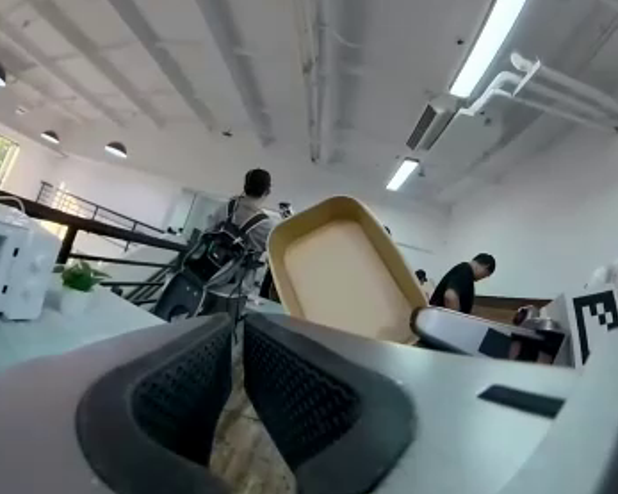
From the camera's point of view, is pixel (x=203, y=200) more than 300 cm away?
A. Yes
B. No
A. Yes
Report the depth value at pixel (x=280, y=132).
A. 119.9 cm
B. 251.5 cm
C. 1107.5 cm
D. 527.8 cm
D. 527.8 cm
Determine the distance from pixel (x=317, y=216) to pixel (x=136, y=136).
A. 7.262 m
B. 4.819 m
A. 7.262 m
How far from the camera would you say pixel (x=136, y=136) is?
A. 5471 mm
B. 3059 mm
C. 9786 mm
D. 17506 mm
A. 5471 mm
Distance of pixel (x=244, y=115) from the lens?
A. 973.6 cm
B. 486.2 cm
B. 486.2 cm
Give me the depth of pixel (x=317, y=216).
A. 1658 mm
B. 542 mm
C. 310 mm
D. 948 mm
C. 310 mm
